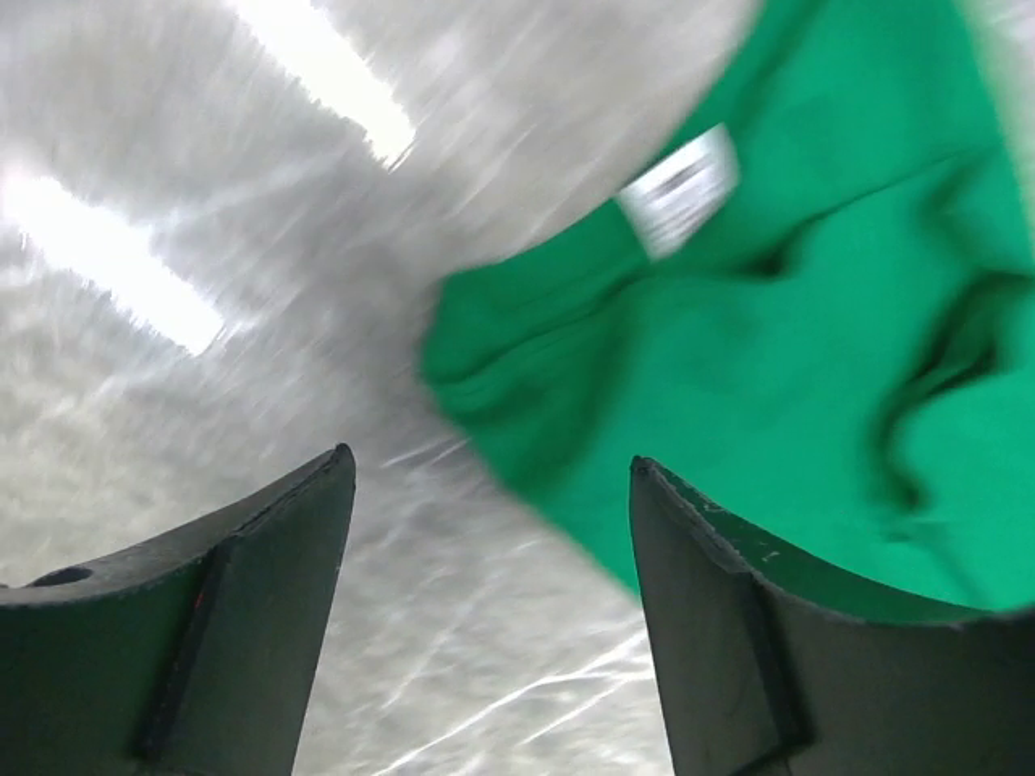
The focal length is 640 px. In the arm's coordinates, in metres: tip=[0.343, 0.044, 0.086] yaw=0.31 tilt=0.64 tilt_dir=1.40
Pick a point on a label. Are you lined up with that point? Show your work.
Label: pixel (684, 189)
Going straight down, the gripper lands at: (431, 379)
Gap right in the picture ≈ 0.084 m
Gap up in the picture ≈ 0.061 m
Picture right, in the arm's axes = (cos(yaw), sin(yaw)) = (cos(0.31), sin(0.31)) = (0.952, 0.305)
Picture up, in the arm's axes = (-sin(yaw), cos(yaw)) = (-0.305, 0.952)
Move = gap right * picture right + gap up * picture up = 0.084 * (0.952, 0.305) + 0.061 * (-0.305, 0.952) = (0.061, 0.084) m
New position = tip + move = (0.343, 0.044) + (0.061, 0.084) = (0.404, 0.128) m
Distance to move = sqrt(0.061^2 + 0.084^2) = 0.104 m
Lined up (within 0.02 m)? 0.104 >= 0.02, so no
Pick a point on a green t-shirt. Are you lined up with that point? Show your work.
Green t-shirt: pixel (825, 362)
Going straight down, the gripper lands at: (431, 379)
Gap right in the picture ≈ 0.161 m
Gap up in the picture ≈ -0.005 m, ignoring height (the point only appears above the landing spot because of the viewpoint)
Picture right, in the arm's axes = (cos(yaw), sin(yaw)) = (cos(0.31), sin(0.31)) = (0.952, 0.305)
Picture up, in the arm's axes = (-sin(yaw), cos(yaw)) = (-0.305, 0.952)
Move = gap right * picture right + gap up * picture up = 0.161 * (0.952, 0.305) + (-0.005) * (-0.305, 0.952) = (0.155, 0.044) m
New position = tip + move = (0.343, 0.044) + (0.155, 0.044) = (0.498, 0.088) m
Distance to move = sqrt(0.155^2 + 0.044^2) = 0.161 m
Lined up (within 0.02 m)? 0.161 >= 0.02, so no
